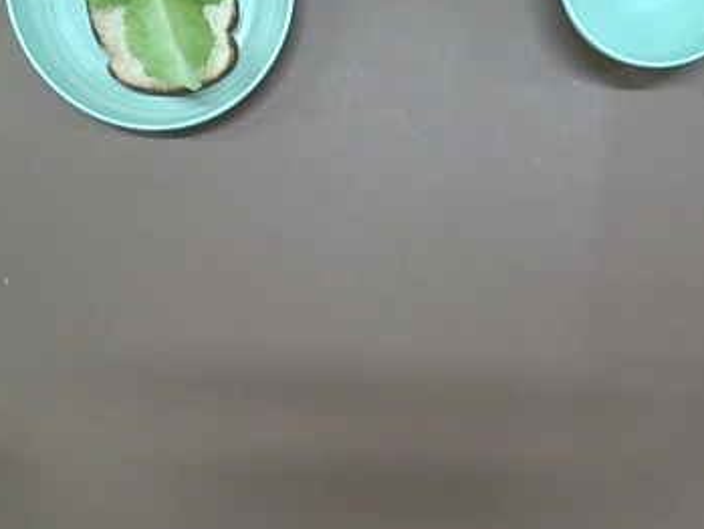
Under 230 millimetres from the camera, the spot at pixel (x=515, y=31)? Yes or no?
no

Under 270 millimetres from the camera, the spot at pixel (x=63, y=360)? Yes or no?
no

Under 1000 millimetres from the camera, the spot at pixel (x=249, y=497)? Yes or no?
yes

Under 1000 millimetres from the camera, the spot at pixel (x=63, y=376)? Yes or no?
yes

Under 400 millimetres from the camera, the spot at pixel (x=557, y=398)? Yes or no?
no

Under 1000 millimetres from the camera, the spot at pixel (x=624, y=451)? Yes or no?
yes

Say the depth of the spot at pixel (x=563, y=307).
571 millimetres

What's the length of the vector from the spot at pixel (x=557, y=398) to the spot at pixel (x=624, y=451)?
66 millimetres

